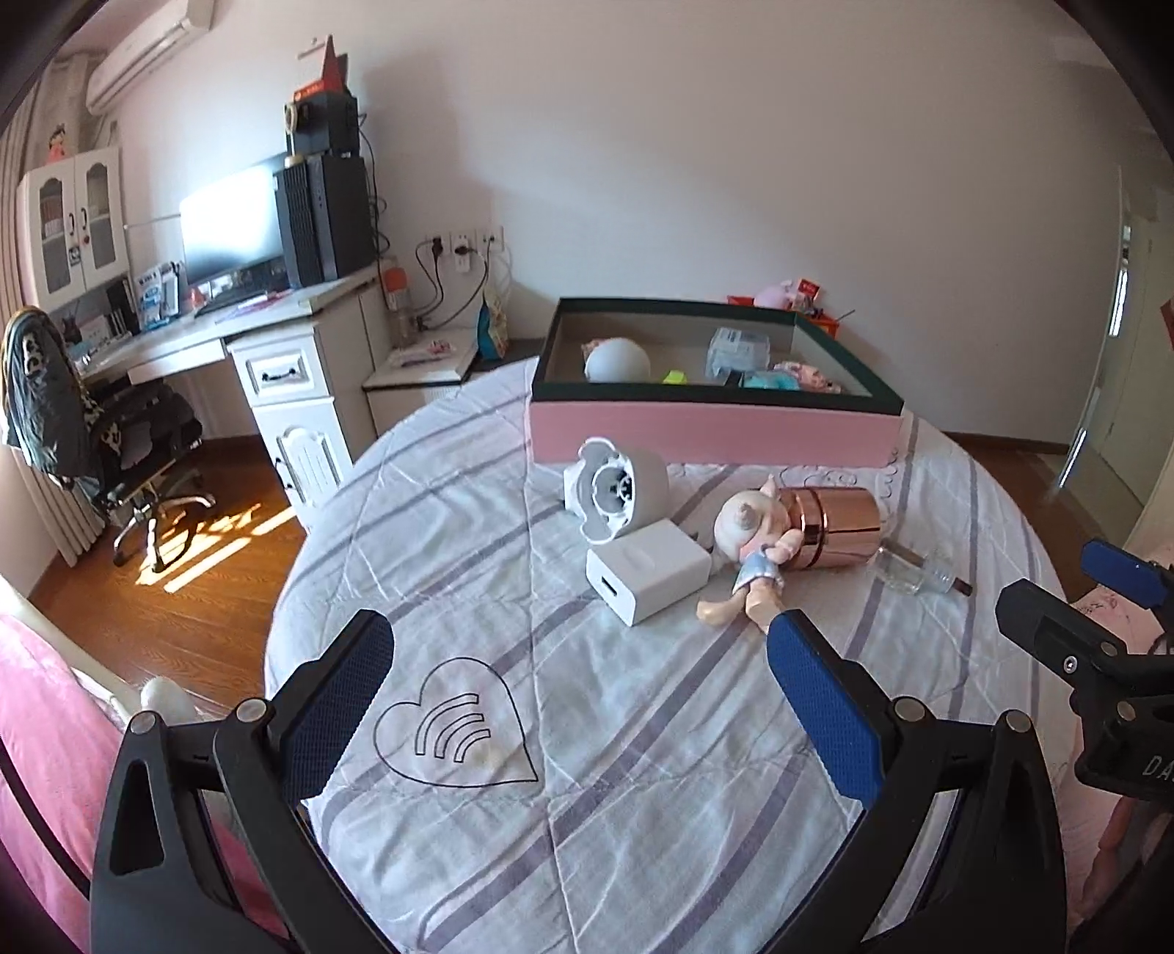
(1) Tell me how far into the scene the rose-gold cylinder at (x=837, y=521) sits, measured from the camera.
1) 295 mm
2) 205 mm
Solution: 2
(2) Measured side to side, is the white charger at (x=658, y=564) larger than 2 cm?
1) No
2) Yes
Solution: 2
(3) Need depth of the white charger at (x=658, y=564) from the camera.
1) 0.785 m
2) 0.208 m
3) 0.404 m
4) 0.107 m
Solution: 2
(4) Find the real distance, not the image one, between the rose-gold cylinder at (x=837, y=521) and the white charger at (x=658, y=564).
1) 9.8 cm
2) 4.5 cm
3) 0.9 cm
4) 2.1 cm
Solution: 1
